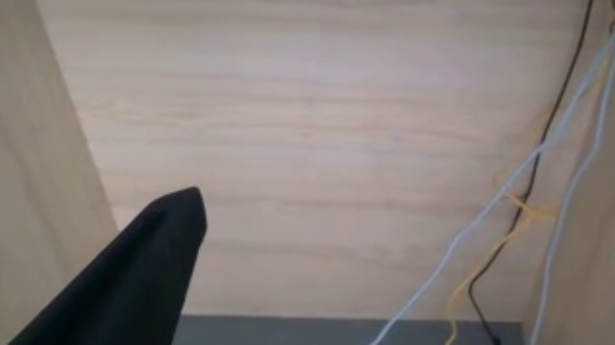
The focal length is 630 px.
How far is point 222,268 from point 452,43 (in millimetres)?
615

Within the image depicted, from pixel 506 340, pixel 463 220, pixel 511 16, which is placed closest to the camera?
pixel 511 16

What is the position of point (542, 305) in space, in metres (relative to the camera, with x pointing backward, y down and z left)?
(-1.116, 0.242, -0.430)

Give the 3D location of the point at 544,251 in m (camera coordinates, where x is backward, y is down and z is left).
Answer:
(-1.112, 0.142, -0.429)

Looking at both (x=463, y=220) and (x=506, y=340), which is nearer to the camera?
(x=463, y=220)

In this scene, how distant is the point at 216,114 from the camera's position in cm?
100.5

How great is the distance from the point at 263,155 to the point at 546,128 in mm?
438

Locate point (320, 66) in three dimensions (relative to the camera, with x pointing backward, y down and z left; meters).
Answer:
(-0.932, -0.144, -0.025)

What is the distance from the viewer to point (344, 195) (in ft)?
3.56

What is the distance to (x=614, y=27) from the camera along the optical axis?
2.642ft

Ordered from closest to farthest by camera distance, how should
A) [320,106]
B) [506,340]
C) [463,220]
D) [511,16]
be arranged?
[511,16], [320,106], [463,220], [506,340]

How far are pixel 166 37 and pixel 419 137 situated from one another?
15.02 inches

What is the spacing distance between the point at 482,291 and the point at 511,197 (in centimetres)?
25.0

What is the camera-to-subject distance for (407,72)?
3.019 feet

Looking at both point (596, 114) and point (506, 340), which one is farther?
point (506, 340)

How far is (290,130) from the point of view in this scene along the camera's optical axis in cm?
101.3

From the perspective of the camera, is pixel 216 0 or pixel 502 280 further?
pixel 502 280

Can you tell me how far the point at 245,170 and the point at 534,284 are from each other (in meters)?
0.57

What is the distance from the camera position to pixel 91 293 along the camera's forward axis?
104 millimetres

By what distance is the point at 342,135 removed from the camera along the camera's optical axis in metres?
1.01

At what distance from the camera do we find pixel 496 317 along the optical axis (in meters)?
1.25

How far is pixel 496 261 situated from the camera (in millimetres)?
1140

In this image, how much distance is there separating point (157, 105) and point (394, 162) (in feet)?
1.19
